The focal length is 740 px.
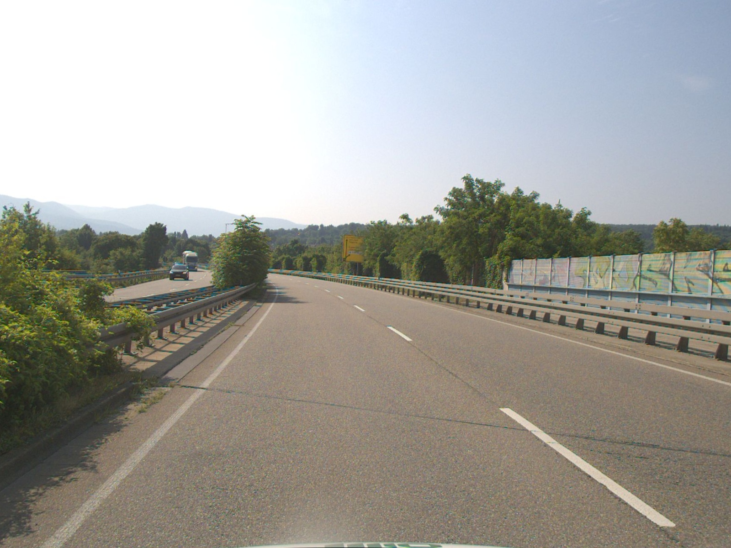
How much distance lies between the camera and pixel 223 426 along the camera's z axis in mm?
7229

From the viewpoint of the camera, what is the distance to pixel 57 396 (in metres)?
7.77

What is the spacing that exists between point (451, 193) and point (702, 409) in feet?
125

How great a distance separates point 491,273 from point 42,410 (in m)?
34.2

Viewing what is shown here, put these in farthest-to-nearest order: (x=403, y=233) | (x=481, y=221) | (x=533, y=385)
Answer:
(x=403, y=233)
(x=481, y=221)
(x=533, y=385)

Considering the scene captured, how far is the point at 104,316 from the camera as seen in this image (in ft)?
31.8

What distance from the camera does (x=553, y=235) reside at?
3750 centimetres

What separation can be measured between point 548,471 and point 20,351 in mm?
4470

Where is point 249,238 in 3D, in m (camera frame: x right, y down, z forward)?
(-5.84, -1.71, 36.90)

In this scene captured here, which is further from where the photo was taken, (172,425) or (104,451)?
(172,425)

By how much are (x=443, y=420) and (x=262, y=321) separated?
1433 cm

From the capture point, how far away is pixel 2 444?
5.62 meters

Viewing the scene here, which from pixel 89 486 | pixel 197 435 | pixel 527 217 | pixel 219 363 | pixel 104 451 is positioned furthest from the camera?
pixel 527 217

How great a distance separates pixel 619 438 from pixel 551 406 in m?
1.58

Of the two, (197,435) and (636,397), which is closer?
(197,435)

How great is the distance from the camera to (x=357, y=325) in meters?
20.1

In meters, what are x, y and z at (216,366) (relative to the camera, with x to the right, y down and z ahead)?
(-2.36, 1.40, 11.66)

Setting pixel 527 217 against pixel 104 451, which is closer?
pixel 104 451

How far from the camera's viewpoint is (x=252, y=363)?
12.1 m

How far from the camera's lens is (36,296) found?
25.5 ft

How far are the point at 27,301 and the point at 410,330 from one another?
40.7 ft

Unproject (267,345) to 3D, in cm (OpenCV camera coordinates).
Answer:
(-199, 138, 1489)

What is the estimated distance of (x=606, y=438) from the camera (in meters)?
6.90
